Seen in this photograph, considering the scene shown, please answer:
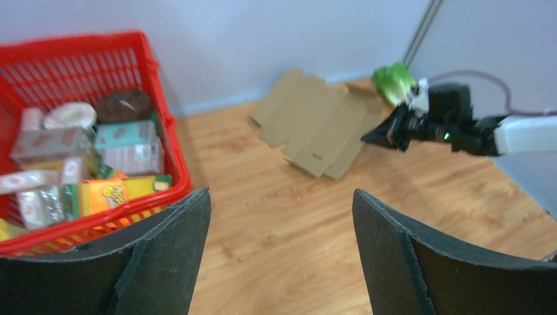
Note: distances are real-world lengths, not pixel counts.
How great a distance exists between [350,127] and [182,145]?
46.3cm

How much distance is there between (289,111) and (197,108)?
27.4 centimetres

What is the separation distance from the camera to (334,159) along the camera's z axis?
2.364ft

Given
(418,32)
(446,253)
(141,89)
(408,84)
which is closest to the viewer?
(446,253)

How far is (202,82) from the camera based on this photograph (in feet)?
2.579

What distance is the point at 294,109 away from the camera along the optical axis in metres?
0.812

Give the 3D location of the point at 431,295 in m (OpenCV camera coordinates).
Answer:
(0.037, 0.034, 0.071)

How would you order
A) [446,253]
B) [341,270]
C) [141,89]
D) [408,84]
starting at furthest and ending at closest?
[408,84] > [141,89] > [341,270] > [446,253]

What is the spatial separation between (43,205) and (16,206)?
57mm

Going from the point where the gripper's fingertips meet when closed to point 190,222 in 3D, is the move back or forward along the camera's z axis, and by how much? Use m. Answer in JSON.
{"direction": "back", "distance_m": 0.034}

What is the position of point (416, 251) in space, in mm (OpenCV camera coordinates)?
(37, 25, 79)

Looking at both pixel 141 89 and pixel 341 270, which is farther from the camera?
pixel 141 89

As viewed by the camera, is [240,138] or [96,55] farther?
[240,138]

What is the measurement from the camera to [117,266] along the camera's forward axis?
64 mm

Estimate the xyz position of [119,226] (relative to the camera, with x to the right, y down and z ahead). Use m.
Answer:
(-0.237, 0.096, 0.406)

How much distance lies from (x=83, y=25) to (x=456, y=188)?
94.8cm

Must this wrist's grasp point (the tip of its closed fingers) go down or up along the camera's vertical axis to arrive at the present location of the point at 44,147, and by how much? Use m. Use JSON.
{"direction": "up", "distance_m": 0.042}

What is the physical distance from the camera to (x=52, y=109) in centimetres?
64.3

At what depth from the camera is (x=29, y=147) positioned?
534mm

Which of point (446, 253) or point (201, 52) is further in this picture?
point (201, 52)

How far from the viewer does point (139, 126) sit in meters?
0.618

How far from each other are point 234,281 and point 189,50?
550mm

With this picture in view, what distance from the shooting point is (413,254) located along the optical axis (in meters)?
0.080

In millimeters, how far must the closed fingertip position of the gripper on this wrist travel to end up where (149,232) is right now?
75

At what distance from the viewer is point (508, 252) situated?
64.3 centimetres

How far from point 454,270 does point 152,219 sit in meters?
0.090

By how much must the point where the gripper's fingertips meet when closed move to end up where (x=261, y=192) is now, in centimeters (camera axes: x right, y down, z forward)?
(-5.1, 6.0, 52.7)
